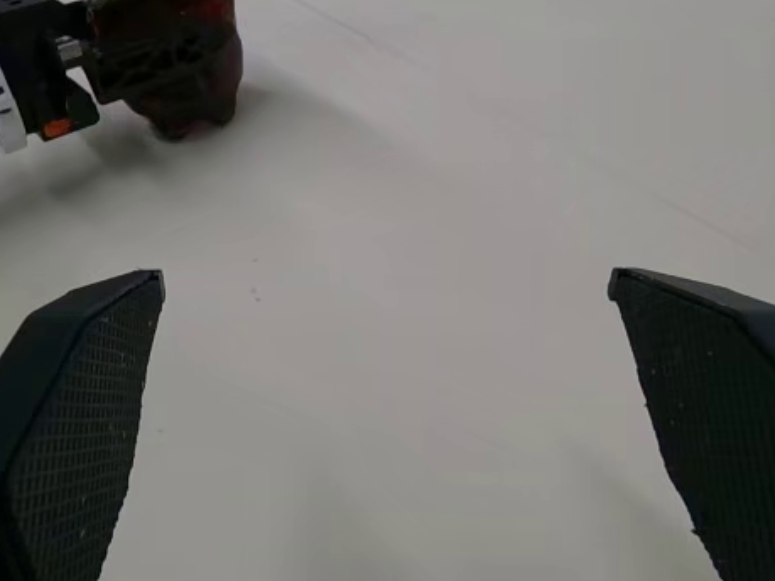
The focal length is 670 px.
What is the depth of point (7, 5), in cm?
28.3
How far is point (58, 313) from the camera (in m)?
0.08
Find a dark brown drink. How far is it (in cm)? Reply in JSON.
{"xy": [169, 49], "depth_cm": 31.6}
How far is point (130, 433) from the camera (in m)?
0.09
